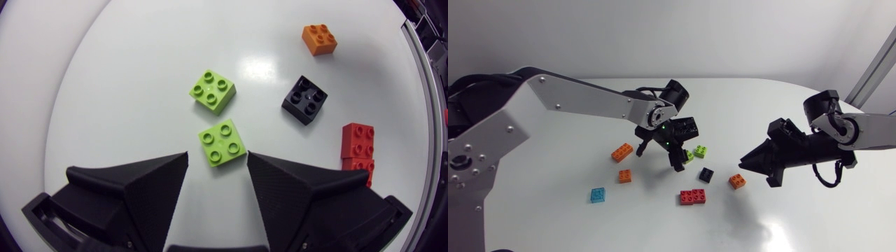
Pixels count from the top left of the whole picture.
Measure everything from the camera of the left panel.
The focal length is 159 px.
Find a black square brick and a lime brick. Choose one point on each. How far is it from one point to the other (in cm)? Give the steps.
Black square brick: at (306, 99), depth ~ 12.3 cm
Lime brick: at (223, 142), depth ~ 12.8 cm
Offset across the image ~ 8.1 cm
Depth offset = 12.8 - 12.3 = 0.5 cm
Straight-line distance = sqrt(offset across the image**2 + depth offset**2) = sqrt(8.1**2 + 0.5**2) = 8.1 cm
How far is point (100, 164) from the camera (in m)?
0.177
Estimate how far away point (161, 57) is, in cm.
19.7
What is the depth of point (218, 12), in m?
0.199
